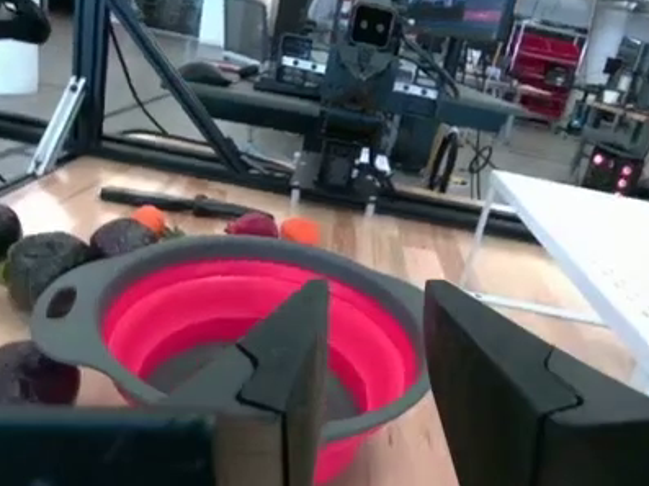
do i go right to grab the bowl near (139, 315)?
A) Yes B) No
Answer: B
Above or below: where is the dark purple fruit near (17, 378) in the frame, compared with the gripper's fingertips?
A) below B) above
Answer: A
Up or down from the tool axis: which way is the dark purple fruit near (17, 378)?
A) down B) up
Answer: A
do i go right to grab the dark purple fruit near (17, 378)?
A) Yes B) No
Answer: B
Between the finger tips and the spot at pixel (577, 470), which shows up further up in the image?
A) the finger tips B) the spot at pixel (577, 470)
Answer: A
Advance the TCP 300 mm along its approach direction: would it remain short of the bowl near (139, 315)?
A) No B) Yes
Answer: A
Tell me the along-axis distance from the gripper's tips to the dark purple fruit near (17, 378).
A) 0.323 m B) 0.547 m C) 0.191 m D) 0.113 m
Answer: D
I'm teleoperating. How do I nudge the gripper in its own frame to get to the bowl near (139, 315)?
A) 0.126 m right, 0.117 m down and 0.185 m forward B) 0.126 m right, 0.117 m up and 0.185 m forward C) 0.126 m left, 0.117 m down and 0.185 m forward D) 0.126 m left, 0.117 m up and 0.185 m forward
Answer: C
